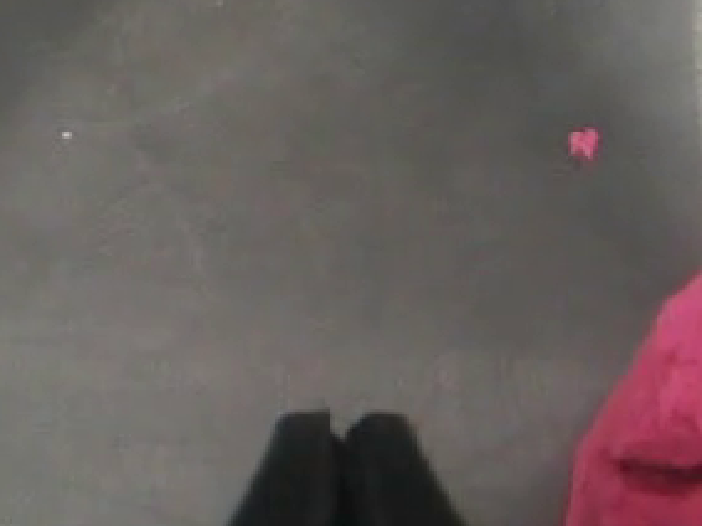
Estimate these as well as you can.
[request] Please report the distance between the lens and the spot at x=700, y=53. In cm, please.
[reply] 16.2 centimetres.
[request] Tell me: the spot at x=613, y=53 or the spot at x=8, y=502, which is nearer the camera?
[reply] That's the spot at x=8, y=502.
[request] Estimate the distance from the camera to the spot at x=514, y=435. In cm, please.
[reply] It's roughly 14.1 centimetres from the lens.
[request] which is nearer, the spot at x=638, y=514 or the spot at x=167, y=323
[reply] The closer one is the spot at x=638, y=514.
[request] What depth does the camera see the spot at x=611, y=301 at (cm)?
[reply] The camera is 14.7 centimetres from the spot at x=611, y=301.
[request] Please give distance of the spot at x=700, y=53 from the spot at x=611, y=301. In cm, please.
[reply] It's about 3.9 centimetres.
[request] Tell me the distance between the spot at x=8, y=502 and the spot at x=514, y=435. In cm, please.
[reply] That's roughly 5.8 centimetres.
